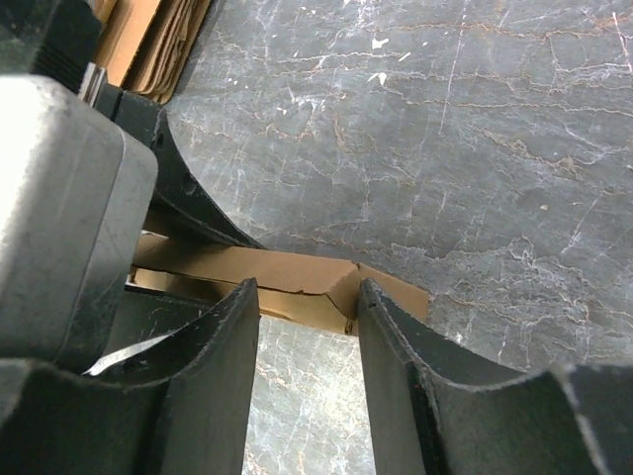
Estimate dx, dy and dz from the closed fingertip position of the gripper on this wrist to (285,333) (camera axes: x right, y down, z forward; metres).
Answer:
(-0.016, 0.042, 0.112)

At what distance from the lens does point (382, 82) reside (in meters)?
0.26

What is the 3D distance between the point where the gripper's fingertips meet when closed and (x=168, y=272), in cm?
7.1

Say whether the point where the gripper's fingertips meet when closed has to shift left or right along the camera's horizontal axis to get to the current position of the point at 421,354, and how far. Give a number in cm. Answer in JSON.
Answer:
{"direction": "right", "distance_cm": 2.3}

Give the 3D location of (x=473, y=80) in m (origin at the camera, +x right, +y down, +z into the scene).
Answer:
(0.085, -0.085, 0.231)

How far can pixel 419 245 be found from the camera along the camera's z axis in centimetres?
22.9

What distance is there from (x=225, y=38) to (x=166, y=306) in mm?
268

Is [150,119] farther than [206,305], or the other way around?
[206,305]

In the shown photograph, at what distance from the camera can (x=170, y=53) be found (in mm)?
348

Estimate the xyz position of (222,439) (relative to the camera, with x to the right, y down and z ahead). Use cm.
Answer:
(-1.6, 3.5, 7.4)

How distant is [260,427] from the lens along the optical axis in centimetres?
25.8

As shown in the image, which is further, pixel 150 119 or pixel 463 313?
pixel 463 313

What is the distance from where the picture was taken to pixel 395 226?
23.8cm

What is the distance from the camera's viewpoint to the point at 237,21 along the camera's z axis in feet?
1.12

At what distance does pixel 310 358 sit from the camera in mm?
249

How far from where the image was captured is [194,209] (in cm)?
16.3

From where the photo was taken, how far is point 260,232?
0.29 meters

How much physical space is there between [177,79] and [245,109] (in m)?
0.09

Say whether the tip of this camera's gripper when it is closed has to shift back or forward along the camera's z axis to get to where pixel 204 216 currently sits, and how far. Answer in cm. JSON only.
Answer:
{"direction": "forward", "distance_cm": 2.0}

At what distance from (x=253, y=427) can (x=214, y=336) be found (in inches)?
7.66

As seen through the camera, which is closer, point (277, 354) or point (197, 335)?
point (197, 335)

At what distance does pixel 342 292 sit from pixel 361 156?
127mm

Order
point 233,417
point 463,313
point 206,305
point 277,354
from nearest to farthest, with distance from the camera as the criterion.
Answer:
point 233,417 < point 206,305 < point 463,313 < point 277,354

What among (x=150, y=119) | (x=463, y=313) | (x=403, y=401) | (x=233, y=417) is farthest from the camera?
(x=463, y=313)

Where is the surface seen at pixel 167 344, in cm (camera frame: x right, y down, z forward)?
(-3.1, 2.2, 8.7)

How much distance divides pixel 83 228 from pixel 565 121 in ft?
0.71

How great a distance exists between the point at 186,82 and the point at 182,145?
0.189 feet
